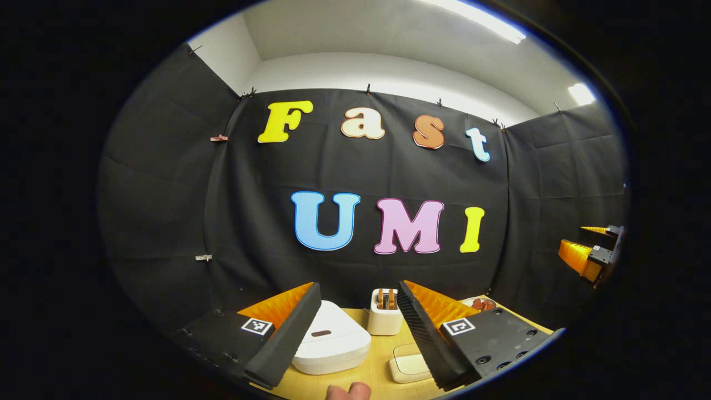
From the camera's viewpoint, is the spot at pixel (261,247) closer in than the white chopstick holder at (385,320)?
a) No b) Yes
a) No
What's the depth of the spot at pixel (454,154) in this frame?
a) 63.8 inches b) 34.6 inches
b) 34.6 inches
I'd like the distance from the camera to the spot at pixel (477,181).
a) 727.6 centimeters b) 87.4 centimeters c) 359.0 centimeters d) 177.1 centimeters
b) 87.4 centimeters
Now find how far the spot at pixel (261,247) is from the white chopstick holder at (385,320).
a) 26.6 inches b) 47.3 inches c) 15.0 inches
a) 26.6 inches
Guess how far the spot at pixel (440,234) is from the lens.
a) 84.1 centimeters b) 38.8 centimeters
a) 84.1 centimeters
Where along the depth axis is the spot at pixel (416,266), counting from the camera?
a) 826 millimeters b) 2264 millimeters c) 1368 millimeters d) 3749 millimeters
a) 826 millimeters
